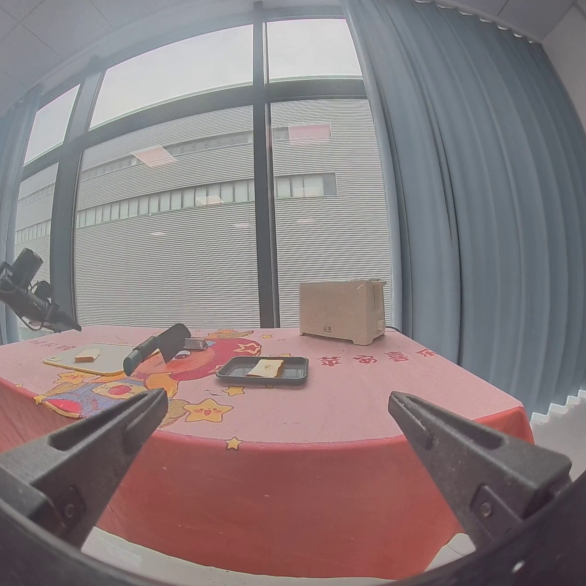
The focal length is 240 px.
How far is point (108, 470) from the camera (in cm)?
5.3
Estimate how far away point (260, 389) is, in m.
0.359
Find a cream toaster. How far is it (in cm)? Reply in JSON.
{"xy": [342, 311], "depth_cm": 59.8}
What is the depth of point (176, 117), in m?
1.197
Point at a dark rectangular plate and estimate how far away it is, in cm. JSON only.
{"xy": [243, 375], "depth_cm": 39.7}
